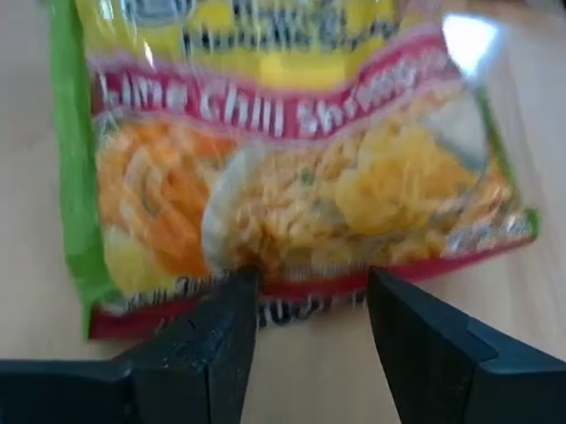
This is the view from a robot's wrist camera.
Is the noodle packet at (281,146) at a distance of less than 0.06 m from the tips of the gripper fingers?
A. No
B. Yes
B
